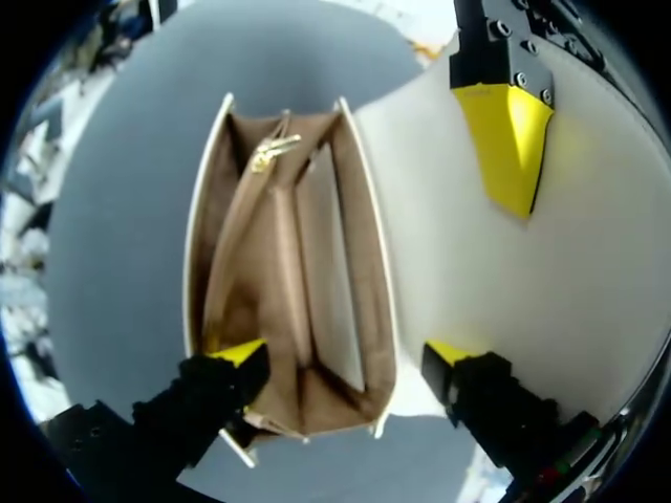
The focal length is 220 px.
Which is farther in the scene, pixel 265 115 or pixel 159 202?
pixel 265 115

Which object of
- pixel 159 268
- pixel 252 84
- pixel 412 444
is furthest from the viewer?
pixel 412 444

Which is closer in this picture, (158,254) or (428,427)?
(158,254)

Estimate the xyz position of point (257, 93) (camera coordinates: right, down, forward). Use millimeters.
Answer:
(-115, -218, 213)

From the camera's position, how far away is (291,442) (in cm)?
17.9

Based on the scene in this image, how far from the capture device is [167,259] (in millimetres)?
158

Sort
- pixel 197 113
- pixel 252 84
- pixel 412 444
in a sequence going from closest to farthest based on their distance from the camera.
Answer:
pixel 197 113 → pixel 252 84 → pixel 412 444

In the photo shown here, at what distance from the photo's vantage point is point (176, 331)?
15.4cm

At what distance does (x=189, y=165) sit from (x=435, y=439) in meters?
0.516

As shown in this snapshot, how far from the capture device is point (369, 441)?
217 mm

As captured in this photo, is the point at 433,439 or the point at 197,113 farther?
the point at 433,439

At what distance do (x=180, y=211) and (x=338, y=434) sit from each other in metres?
0.292

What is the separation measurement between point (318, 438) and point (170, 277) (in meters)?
0.229

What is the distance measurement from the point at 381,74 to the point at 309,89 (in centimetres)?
18.5

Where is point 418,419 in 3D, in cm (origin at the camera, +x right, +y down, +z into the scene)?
(10.6, 23.1, 25.3)

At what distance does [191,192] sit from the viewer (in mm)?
174

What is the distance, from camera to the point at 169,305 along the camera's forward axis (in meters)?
0.154

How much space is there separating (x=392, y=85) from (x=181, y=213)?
41.5cm

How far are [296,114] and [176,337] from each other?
28.3 cm

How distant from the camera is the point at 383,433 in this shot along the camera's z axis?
226mm

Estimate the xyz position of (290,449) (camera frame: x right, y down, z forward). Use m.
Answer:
(-0.061, 0.209, 0.177)

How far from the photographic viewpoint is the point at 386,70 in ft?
1.087

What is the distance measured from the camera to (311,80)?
0.251 metres
